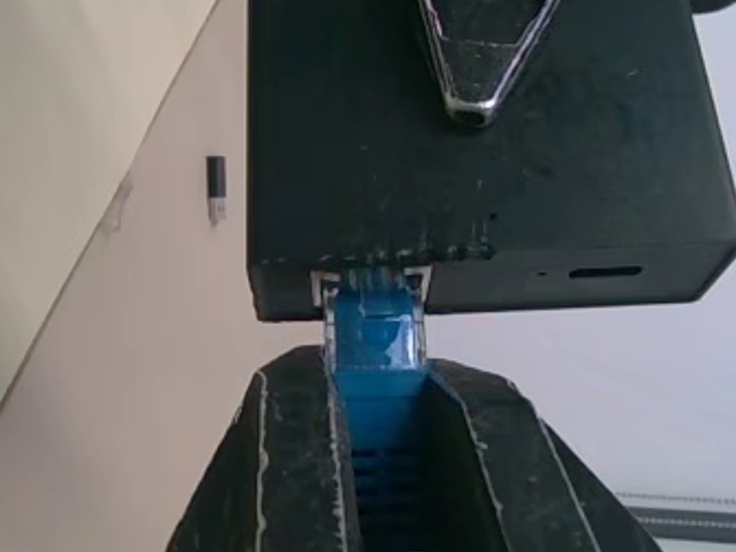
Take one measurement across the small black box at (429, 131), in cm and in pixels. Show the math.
Real size ≈ 5.9 cm
Opposite edges: (249, 140), (714, 118)
Size in the image = √((714 - 249)² + (140 - 118)²) = 466 px
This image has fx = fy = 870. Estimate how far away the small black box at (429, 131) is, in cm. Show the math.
Distance = focal length · real size / size in the image = 870 · 5.9 / 466 = 11.0 cm
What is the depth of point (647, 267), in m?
0.111
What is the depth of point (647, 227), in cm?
10.8
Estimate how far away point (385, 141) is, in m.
0.103
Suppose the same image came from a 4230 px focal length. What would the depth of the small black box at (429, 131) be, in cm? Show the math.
Distance = focal length · real size / size in the image = 4230 · 5.9 / 466 = 53.6 cm
